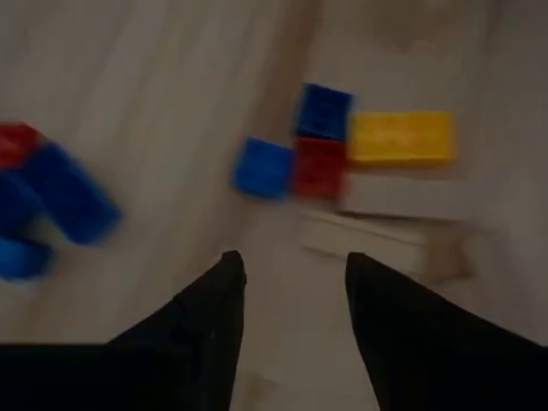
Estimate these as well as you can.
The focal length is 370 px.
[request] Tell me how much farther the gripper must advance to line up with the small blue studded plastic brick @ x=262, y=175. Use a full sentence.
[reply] The axial distance from the jaws to the small blue studded plastic brick @ x=262, y=175 is 0.127 m.
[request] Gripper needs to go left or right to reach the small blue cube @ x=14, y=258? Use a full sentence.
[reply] Aligning the TCP with the small blue cube @ x=14, y=258 requires a shift to the left.
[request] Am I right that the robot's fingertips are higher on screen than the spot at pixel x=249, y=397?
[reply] Yes.
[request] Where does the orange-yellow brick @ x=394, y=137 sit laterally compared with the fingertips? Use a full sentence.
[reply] Measured left/right from the fingertips, the orange-yellow brick @ x=394, y=137 sits 0.070 m right.
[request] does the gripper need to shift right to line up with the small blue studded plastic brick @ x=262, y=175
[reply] No
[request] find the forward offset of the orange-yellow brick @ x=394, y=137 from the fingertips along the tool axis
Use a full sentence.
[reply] In the pointing direction, the distance still to close between the jaws and the orange-yellow brick @ x=394, y=137 is 0.138 m.
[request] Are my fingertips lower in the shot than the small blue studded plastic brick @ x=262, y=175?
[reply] Yes.
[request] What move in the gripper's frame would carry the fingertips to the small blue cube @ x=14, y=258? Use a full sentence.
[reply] The hand-frame displacement from the fingertips to the small blue cube @ x=14, y=258 is 0.159 m left, 0.046 m down and 0.095 m forward.
